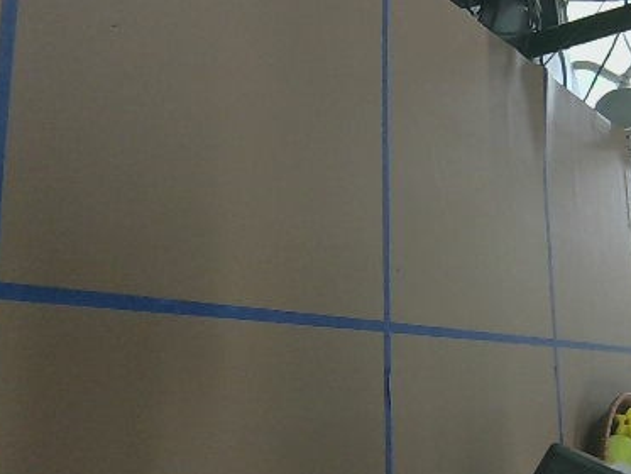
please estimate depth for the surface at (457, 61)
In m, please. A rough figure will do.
0.93 m.
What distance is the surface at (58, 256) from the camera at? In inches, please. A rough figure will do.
19 in.
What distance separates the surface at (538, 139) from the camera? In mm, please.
1091 mm.
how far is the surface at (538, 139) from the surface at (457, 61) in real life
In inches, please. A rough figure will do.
9 in.
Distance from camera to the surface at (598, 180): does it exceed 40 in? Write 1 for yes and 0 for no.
1
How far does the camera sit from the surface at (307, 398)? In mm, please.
657 mm.
